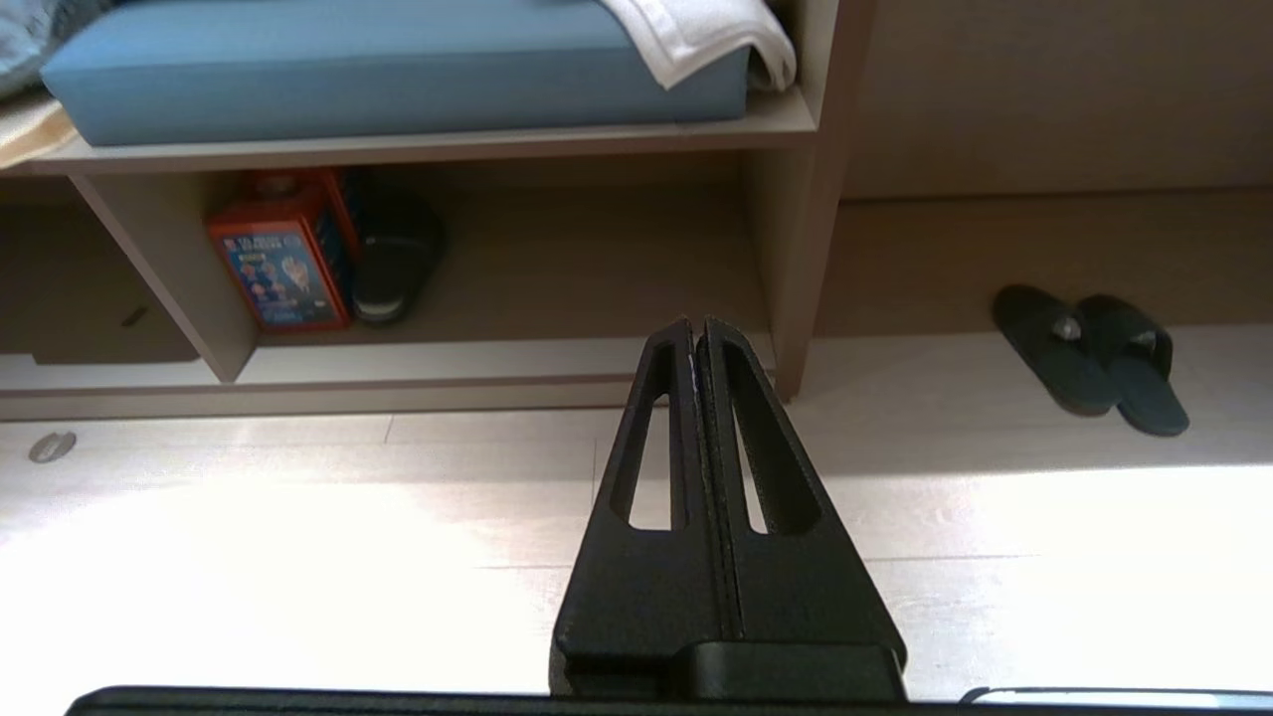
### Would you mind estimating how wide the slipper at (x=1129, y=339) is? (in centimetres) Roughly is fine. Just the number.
10

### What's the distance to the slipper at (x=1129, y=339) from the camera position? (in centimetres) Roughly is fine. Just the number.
95

